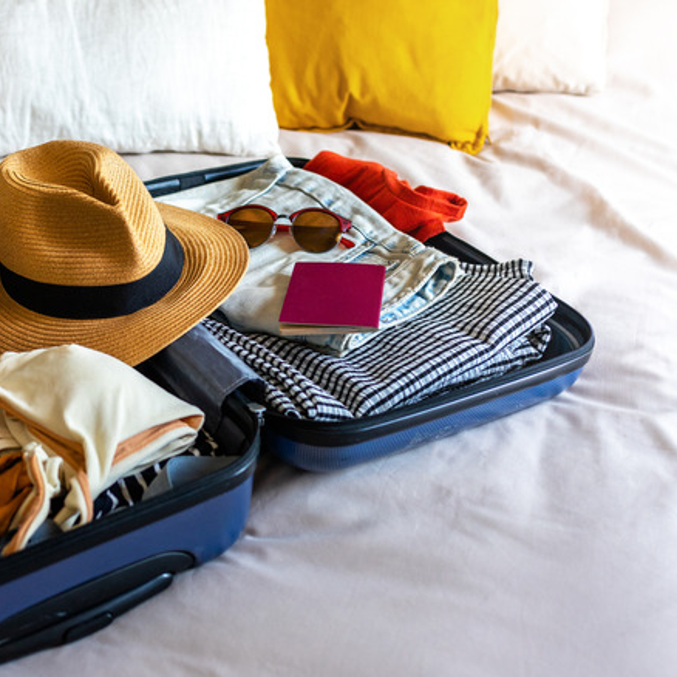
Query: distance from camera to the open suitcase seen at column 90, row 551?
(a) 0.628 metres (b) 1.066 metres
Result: (b) 1.066 metres
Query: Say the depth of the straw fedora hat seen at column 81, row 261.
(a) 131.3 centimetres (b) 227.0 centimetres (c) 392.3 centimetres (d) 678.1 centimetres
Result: (a) 131.3 centimetres
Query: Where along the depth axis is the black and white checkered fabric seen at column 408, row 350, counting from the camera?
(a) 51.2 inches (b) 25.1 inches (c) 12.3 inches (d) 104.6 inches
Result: (a) 51.2 inches
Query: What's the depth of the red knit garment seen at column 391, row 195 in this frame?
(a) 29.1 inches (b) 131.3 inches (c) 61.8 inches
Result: (c) 61.8 inches
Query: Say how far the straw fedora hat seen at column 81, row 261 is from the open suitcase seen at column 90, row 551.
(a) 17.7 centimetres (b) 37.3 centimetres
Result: (b) 37.3 centimetres
